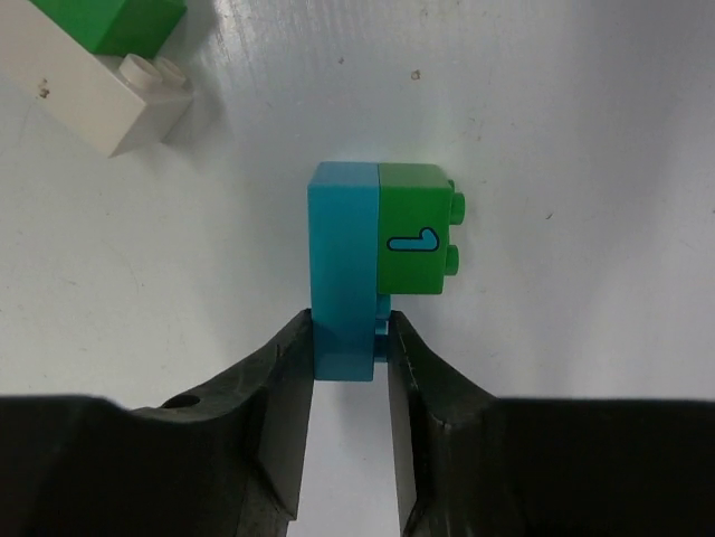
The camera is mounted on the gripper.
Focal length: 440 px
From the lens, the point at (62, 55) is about 4 inches away.
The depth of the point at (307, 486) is 8 inches.
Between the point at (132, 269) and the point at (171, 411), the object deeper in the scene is the point at (132, 269).
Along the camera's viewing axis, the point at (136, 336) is 7 inches out.
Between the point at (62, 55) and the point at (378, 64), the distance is 3 inches.
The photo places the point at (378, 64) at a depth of 5 inches.
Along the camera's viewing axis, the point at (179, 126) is 5 inches out.
